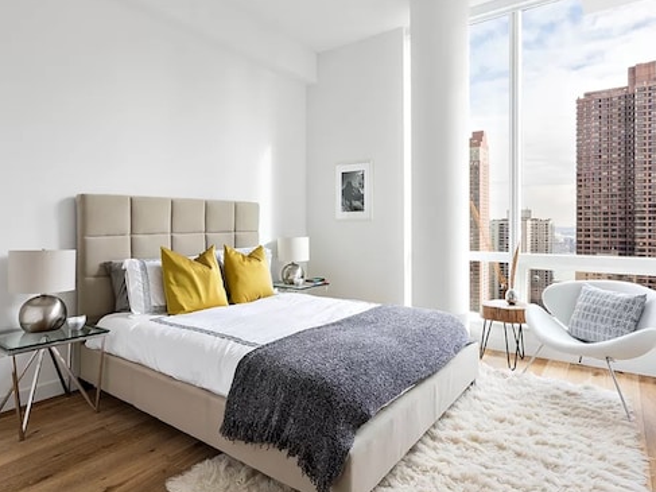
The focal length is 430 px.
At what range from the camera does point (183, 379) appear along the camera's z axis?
2.26 meters

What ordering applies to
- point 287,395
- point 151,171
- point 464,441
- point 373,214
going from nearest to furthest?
point 287,395 < point 464,441 < point 151,171 < point 373,214

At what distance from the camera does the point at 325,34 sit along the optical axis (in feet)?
14.4

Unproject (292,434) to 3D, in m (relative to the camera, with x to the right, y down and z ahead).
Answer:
(-0.14, 0.74, 1.71)

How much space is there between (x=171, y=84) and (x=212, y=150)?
2.11ft

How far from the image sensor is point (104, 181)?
3.14 meters

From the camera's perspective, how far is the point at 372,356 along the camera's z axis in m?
1.99

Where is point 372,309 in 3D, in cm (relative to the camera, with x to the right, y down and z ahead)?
(30, 42, 291)

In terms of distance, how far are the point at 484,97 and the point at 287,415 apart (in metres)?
3.58

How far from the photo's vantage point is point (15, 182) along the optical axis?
107 inches

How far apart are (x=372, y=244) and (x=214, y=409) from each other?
2.75 metres

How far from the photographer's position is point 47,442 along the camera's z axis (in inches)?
91.5

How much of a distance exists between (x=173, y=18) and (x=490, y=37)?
2.88 meters

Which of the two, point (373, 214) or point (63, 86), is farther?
point (373, 214)

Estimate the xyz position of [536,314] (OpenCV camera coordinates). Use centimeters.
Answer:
(151, 49, 312)

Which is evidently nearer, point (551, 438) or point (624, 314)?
point (551, 438)

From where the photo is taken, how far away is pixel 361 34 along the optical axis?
4.39m

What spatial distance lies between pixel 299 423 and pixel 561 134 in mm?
3392

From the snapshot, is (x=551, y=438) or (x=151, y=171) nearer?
(x=551, y=438)

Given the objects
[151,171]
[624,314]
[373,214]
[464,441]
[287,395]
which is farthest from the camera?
[373,214]

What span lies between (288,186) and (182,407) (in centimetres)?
297

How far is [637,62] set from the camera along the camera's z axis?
3393mm

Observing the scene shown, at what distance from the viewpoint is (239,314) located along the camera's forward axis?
2.79 metres
